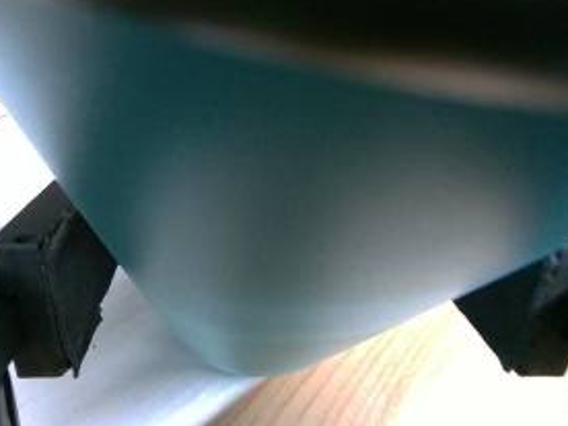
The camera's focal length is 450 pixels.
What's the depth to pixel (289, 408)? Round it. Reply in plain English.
Seen from the camera, pixel (289, 408) lies at a depth of 14 cm.
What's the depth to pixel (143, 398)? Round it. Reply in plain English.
Seen from the camera, pixel (143, 398) lies at a depth of 13 cm.
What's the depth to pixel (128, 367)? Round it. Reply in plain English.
Seen from the camera, pixel (128, 367) lies at a depth of 14 cm.
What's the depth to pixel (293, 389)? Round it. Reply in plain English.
Seen from the camera, pixel (293, 389) lies at a depth of 14 cm.
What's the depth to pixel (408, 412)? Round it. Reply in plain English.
Seen from the camera, pixel (408, 412) lies at a depth of 15 cm.
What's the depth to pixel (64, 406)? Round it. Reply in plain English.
Seen from the camera, pixel (64, 406) lies at a depth of 13 cm.
